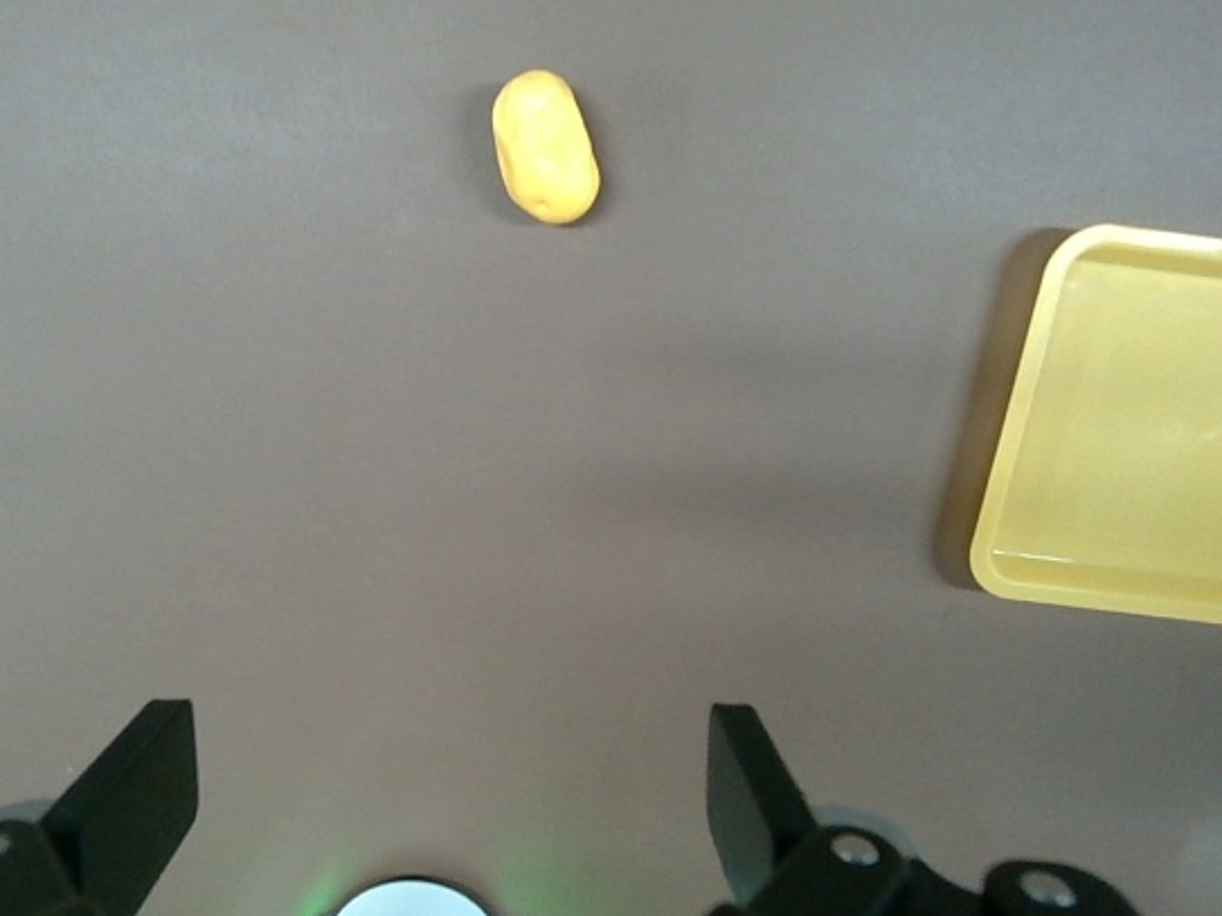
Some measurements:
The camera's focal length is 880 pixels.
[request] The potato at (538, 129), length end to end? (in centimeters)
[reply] It's about 9.3 centimeters long.
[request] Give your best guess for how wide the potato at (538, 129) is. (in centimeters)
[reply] Probably around 5.7 centimeters.
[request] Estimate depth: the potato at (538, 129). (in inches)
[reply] Its depth is about 20.4 inches.
